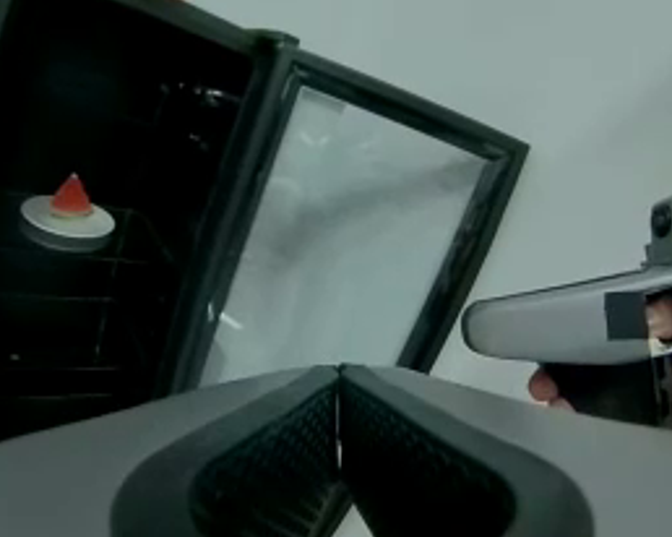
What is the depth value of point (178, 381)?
Close to 0.66 metres.
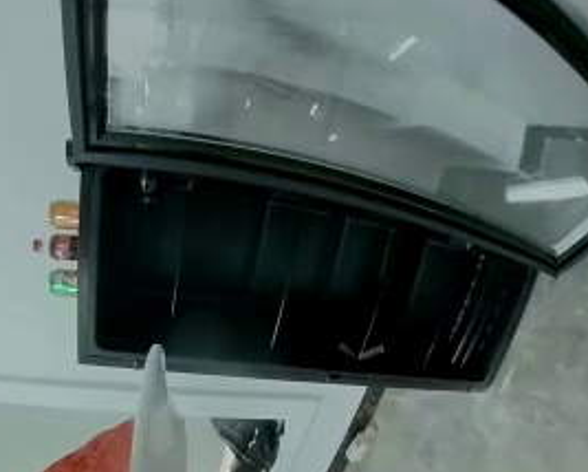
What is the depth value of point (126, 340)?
Close to 0.55 metres.
